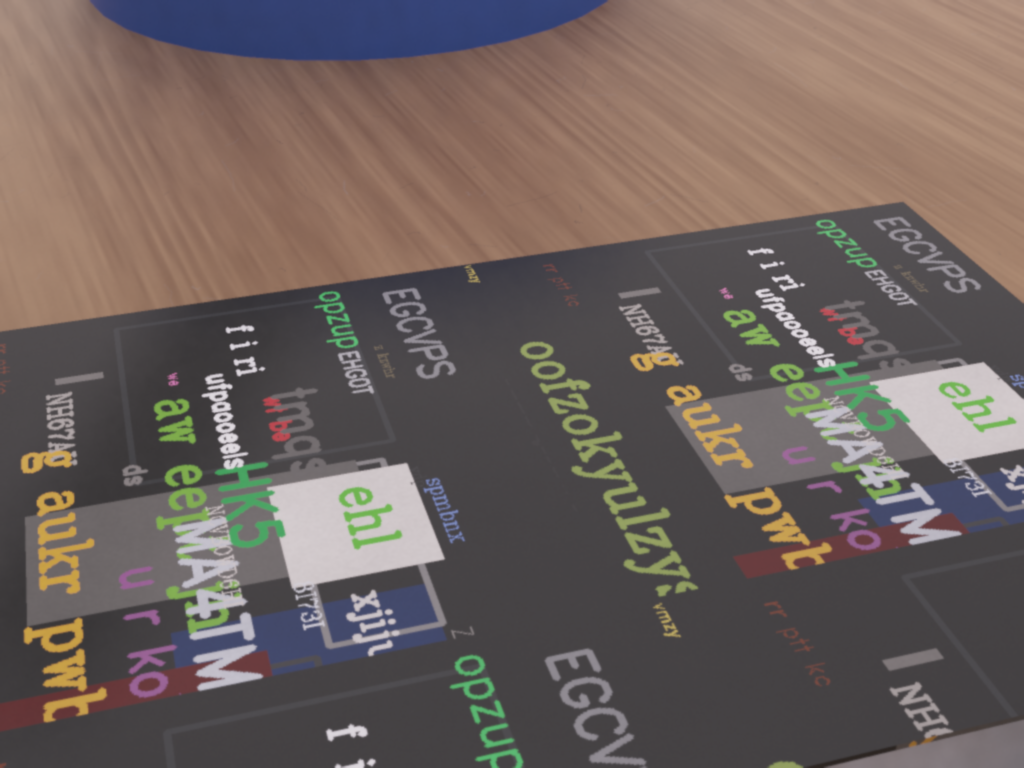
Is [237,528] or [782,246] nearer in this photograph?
[237,528]

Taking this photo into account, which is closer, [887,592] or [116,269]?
[887,592]

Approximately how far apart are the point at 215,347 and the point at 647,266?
9.1cm

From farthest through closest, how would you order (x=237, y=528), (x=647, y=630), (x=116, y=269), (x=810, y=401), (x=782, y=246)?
1. (x=116, y=269)
2. (x=782, y=246)
3. (x=810, y=401)
4. (x=237, y=528)
5. (x=647, y=630)

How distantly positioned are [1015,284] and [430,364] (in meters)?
0.141

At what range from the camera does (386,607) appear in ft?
0.710

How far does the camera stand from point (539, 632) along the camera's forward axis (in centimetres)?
21.2

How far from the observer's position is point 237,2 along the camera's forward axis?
0.442 meters

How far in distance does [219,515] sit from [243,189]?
0.156 meters

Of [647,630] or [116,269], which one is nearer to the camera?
[647,630]

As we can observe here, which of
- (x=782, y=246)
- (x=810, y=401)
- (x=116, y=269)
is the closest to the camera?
(x=810, y=401)

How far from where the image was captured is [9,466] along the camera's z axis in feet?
0.810

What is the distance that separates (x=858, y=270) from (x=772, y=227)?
0.025 meters

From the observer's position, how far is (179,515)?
0.772ft

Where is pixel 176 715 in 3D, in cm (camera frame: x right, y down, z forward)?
(-4.6, 4.5, 19.8)

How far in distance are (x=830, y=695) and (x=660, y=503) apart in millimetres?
48

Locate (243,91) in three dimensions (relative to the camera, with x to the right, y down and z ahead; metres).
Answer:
(-0.079, -0.086, 0.428)

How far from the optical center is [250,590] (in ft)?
0.721

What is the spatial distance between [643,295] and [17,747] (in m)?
0.152

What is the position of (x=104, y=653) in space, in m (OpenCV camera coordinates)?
(-0.058, 0.039, 0.209)

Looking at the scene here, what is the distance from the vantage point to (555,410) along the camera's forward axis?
260 mm

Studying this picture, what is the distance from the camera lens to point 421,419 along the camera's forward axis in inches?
10.15

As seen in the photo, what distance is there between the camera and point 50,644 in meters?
0.210
